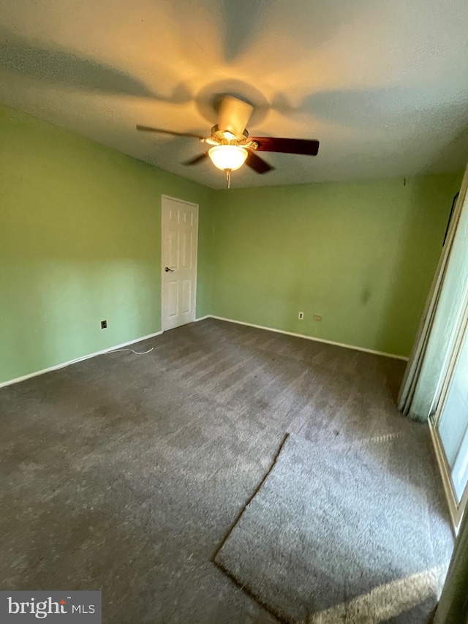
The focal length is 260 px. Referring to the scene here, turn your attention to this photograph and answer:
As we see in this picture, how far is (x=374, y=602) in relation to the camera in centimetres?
109

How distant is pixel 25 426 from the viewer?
1977 millimetres

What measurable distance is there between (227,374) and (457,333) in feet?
6.95

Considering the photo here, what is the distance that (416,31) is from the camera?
3.90 feet

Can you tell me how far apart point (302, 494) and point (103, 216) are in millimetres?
3247

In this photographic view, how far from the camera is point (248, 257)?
179 inches

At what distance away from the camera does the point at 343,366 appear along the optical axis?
3.34 meters

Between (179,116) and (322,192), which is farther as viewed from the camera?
(322,192)

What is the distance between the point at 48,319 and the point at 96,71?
7.13ft

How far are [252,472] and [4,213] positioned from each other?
287 cm

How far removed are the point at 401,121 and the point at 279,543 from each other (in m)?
2.87

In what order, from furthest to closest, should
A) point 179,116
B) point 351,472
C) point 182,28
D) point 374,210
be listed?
1. point 374,210
2. point 179,116
3. point 351,472
4. point 182,28

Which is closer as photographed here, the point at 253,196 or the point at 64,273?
the point at 64,273

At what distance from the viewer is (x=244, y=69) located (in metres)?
1.51

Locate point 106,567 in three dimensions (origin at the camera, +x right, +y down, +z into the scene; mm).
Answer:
(-565, 1130, 1159)

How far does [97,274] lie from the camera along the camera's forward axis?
308 cm

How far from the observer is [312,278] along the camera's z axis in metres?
4.07

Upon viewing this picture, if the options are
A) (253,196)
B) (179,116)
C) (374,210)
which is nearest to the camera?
(179,116)

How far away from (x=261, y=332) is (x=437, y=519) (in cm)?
316

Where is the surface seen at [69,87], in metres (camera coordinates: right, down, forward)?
(-1.15, -1.57, 1.83)

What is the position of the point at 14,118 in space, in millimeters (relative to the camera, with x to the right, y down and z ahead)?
(-1833, -1622, 2191)

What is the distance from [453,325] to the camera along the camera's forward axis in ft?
6.72

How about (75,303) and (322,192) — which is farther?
(322,192)
